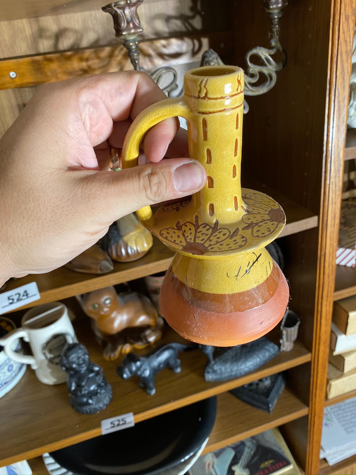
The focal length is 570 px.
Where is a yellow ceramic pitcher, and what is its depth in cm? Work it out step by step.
Position in the image: (215, 220)
Endpoints: (196, 70), (232, 345)
Size in pixels = sqrt((232 - 196)^2 + (345 - 70)^2) = 277 px
True size ≈ 18.3 cm
Depth = focal length * true size / size in pixels = 570 * 18.3 / 277 = 37.7 cm
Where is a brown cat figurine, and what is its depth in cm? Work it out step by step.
Position in the image: (121, 319)
Endpoints: (77, 296), (157, 339)
Size in pixels = sqrt((157 - 77)^2 + (339 - 296)^2) = 91 px
True size ≈ 10.1 cm
Depth = focal length * true size / size in pixels = 570 * 10.1 / 91 = 63.3 cm
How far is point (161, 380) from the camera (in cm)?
62.9
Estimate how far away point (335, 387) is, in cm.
68.2
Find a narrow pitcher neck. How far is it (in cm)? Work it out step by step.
Position in the image: (217, 139)
Endpoints: (212, 67), (221, 223)
Size in pixels = sqrt((221 - 212)^2 + (223 - 67)^2) = 156 px
True size ≈ 9.9 cm
Depth = focal length * true size / size in pixels = 570 * 9.9 / 156 = 36.2 cm
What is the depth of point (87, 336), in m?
0.683
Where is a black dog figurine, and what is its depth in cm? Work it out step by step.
Position in the image: (152, 364)
Endpoints: (120, 377), (196, 346)
Size in pixels = sqrt((196 - 120)^2 + (377 - 346)^2) = 82 px
True size ≈ 8.6 cm
Depth = focal length * true size / size in pixels = 570 * 8.6 / 82 = 59.8 cm
